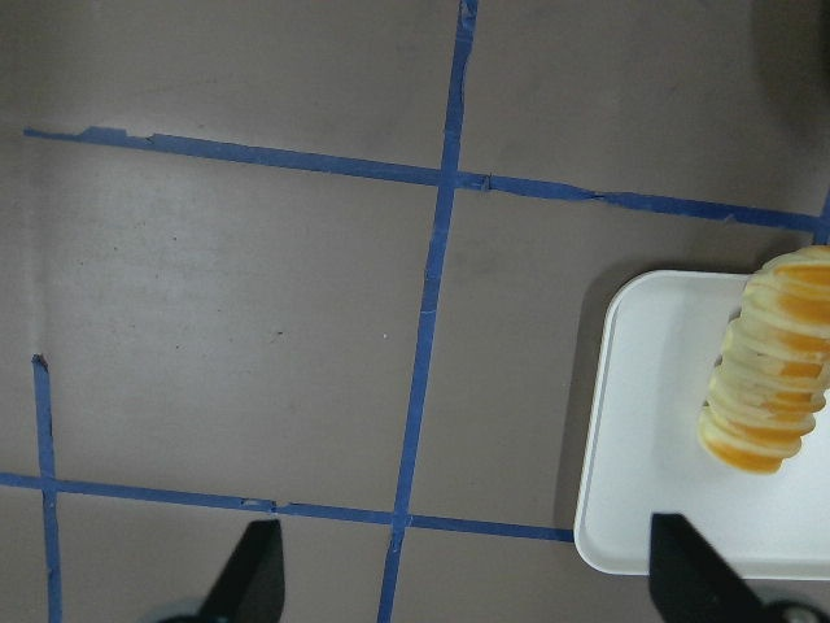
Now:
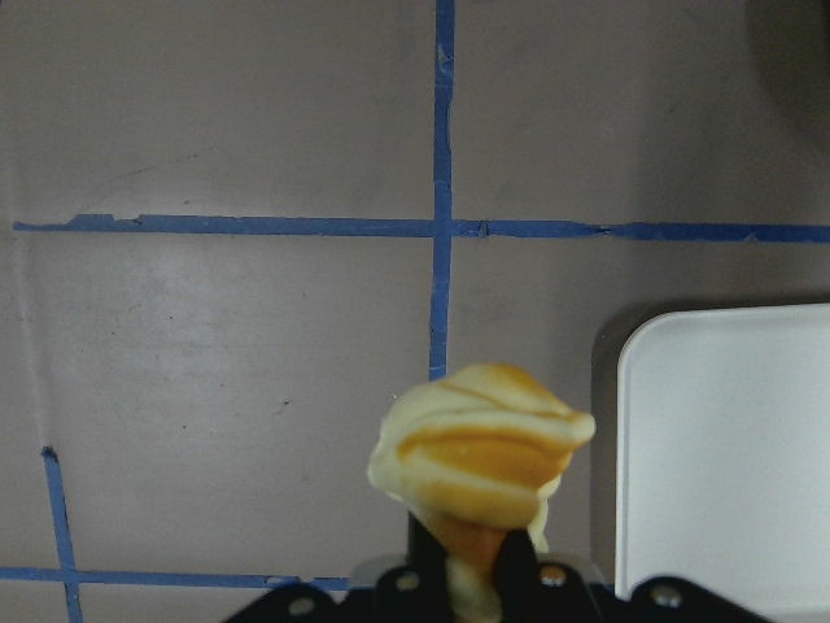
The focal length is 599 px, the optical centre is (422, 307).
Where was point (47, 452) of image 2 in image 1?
[37, 360]
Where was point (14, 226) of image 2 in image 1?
[25, 131]
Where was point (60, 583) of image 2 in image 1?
[38, 490]
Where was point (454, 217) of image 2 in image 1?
[460, 168]
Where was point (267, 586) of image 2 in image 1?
[244, 507]
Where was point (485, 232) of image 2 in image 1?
[487, 187]
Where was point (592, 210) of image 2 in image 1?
[589, 176]
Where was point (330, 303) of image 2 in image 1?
[332, 239]
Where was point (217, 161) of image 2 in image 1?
[235, 88]
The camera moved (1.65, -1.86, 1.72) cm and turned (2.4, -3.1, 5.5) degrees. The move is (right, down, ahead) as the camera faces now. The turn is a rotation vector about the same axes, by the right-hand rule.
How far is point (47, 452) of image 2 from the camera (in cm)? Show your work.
In image 1: (37, 360)
Lens distortion: small
Without the rotation = (37, 360) rotated by (-2.4, 3.1, -5.5) degrees = (87, 417)
Parallax in x = 87 - 47 = 40 px
Pixels from centre = 87 - 422 = -335 px
Depth = (focal length * move right - pixels from centre * move ahead) / parallax = (599 * 1.65 - (-335) * 1.72) / 40 = (988.35 - (-576.2)) / 40 = 1564.55 / 40 = 39.1 cm
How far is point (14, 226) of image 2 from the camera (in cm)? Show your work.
In image 1: (25, 131)
Lens distortion: small
Without the rotation = (25, 131) rotated by (-2.4, 3.1, -5.5) degrees = (61, 199)
Parallax in x = 61 - 14 = 47 px
Pixels from centre = 61 - 422 = -361 px
Depth = (focal length * move right - pixels from centre * move ahead) / parallax = (599 * 1.65 - (-361) * 1.72) / 47 = (988.35 - (-620.92)) / 47 = 1609.27 / 47 = 34.2 cm
